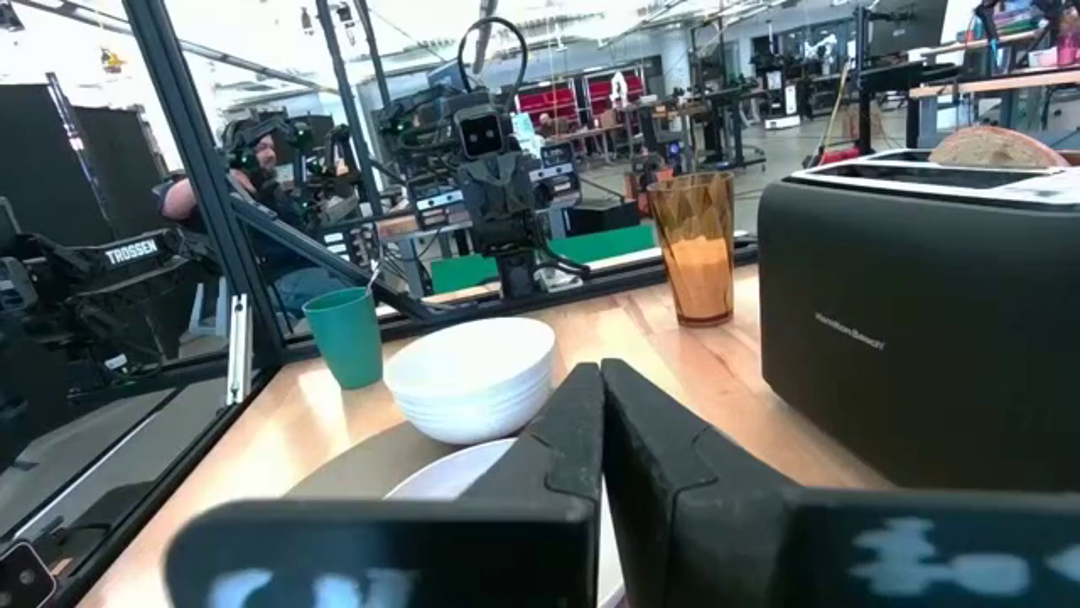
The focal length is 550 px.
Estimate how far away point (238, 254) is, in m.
0.734
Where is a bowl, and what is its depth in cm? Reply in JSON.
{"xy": [490, 390], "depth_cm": 41.8}
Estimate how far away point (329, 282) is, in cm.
80.9
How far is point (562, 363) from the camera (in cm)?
59.3
